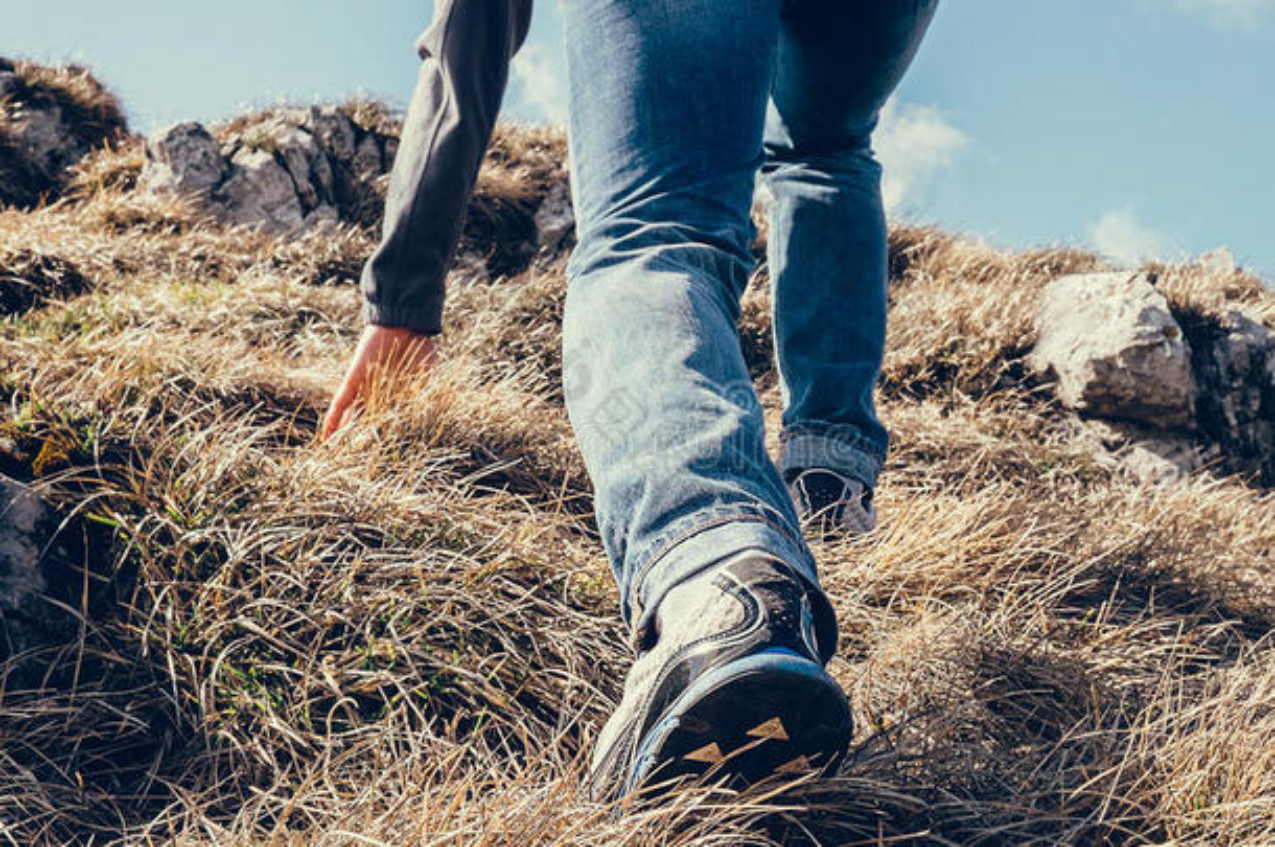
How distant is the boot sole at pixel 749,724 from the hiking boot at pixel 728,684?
35 mm

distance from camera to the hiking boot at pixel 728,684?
620 mm

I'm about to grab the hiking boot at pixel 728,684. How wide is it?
111 mm

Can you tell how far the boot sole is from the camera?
643 mm

